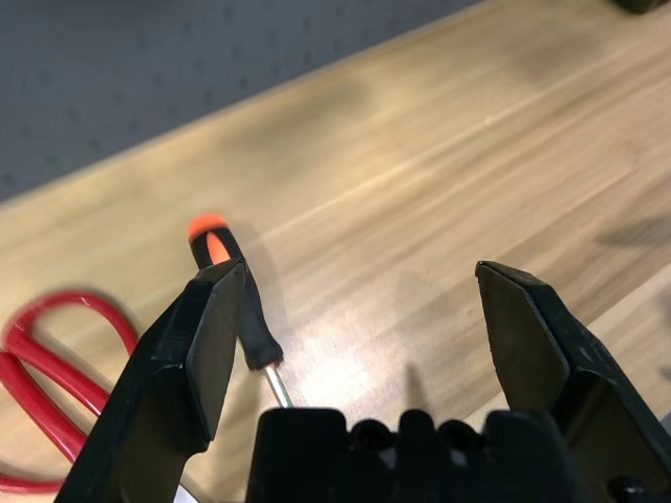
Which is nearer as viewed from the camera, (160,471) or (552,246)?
(160,471)

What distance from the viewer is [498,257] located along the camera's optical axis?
233 millimetres

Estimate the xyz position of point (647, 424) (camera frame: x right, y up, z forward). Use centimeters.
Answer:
(5.0, -2.8, 6.4)

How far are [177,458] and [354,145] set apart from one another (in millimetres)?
217

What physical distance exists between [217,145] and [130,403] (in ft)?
0.714

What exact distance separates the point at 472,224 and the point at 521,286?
150mm

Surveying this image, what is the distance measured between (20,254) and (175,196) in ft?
0.293

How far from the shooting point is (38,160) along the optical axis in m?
0.229

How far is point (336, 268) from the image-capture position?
229 millimetres

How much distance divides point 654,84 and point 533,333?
12.16 inches

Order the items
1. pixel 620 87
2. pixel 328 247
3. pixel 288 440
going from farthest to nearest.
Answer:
pixel 620 87, pixel 328 247, pixel 288 440

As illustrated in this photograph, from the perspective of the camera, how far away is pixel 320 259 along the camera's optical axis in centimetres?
23.1

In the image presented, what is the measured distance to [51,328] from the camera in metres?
0.211

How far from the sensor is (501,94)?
0.936 feet

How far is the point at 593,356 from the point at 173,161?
246mm

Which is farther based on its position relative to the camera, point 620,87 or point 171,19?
point 620,87

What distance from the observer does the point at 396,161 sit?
260mm

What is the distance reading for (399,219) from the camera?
0.243 meters

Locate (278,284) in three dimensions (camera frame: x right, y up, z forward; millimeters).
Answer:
(-30, -18, 225)

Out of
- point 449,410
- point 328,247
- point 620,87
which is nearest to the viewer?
point 449,410

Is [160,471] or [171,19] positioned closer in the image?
[160,471]

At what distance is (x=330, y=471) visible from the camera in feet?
0.177

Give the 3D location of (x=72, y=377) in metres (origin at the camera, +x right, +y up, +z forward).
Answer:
(-0.125, -0.061, 0.196)
